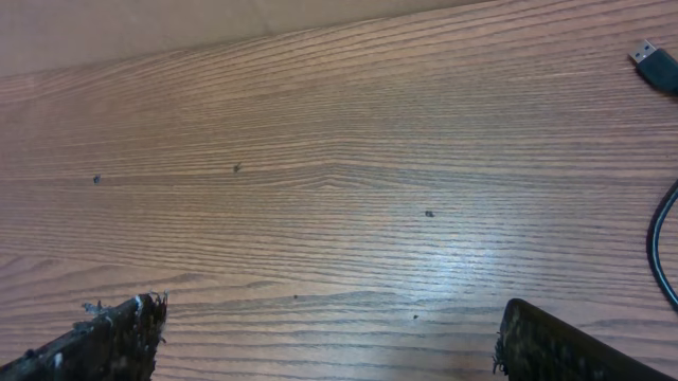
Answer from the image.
Estimate how far the black USB plug near (x=655, y=64) sits to the left or right of the gripper tips. Use mm. Right 223 millimetres
Is the black USB plug near (x=655, y=64) beyond where the jaws end up after a 100 millimetres advance along their pointing direction? Yes
Do the fingers need to come up or go down in the wrist cam's view to aim at the black USB plug near (x=655, y=64)? Up
